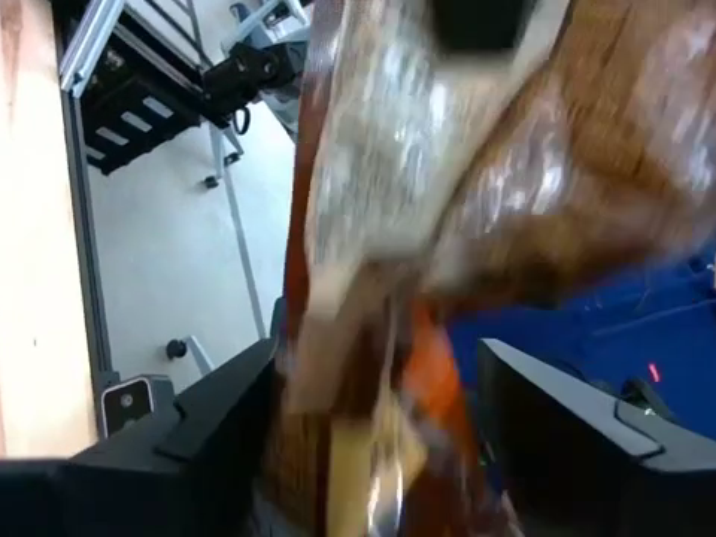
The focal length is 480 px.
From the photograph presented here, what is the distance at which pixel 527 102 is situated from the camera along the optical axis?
72 mm

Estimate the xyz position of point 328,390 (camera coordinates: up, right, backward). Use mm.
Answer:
(-19, -5, -75)

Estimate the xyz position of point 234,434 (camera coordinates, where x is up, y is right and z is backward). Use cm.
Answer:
(-2.5, -1.9, -7.2)

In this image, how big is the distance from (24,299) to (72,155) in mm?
157

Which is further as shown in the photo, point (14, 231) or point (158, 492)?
point (14, 231)

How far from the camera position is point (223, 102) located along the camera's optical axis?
2.239ft

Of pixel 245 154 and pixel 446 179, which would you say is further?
pixel 245 154

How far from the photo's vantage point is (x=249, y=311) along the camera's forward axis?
2.129m

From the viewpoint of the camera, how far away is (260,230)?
249.2cm

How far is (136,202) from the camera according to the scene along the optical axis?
170.6 centimetres

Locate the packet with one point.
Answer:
(455, 224)

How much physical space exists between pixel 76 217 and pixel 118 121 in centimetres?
28.3

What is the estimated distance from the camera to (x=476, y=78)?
71 millimetres

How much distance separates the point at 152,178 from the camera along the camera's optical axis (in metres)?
1.836

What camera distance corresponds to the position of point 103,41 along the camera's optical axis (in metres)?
0.462

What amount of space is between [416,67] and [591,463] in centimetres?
6.1

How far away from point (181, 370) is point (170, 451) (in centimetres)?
167.2

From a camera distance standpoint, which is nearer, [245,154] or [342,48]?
[342,48]
